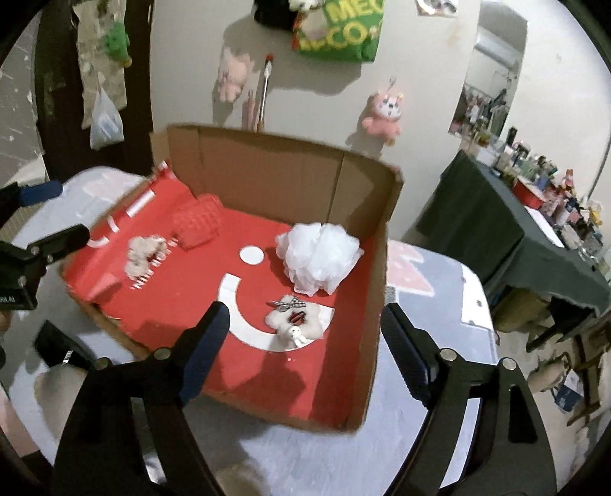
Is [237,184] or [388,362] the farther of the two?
[237,184]

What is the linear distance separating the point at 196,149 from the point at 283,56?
910 millimetres

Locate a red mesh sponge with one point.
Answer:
(196,221)

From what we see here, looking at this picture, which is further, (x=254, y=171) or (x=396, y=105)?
(x=396, y=105)

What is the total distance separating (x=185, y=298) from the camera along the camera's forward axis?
0.245 m

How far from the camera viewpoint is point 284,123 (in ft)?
3.576

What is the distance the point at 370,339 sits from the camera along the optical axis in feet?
0.614

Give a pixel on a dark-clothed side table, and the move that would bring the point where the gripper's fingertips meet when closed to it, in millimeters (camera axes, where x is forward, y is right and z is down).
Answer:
(497,229), offset (444, 625, -83)

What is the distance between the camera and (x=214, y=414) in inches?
6.48

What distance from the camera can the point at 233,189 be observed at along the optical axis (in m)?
0.347

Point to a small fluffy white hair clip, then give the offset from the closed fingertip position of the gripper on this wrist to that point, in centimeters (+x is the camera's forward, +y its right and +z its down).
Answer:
(294, 322), offset (10.8, -1.1, 4.7)

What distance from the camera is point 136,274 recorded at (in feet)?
0.798

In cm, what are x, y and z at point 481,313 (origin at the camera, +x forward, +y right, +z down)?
(28.2, 28.0, 11.1)

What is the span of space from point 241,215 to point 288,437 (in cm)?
31.2

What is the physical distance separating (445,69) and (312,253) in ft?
3.612

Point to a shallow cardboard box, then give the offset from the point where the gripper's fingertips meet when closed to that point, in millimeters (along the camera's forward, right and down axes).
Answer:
[267,160], offset (171, -49, -147)

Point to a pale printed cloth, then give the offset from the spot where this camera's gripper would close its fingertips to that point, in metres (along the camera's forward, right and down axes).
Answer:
[427, 282], offset (0.187, 0.185, 0.023)

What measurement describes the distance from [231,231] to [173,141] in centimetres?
18.0

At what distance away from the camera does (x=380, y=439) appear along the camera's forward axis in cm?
16.1

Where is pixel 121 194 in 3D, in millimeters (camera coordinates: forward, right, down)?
(370, -372, -101)

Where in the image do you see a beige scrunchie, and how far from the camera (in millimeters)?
[140, 255], 247 millimeters

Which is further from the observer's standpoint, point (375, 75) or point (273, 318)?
point (375, 75)

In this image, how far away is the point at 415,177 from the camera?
1103mm
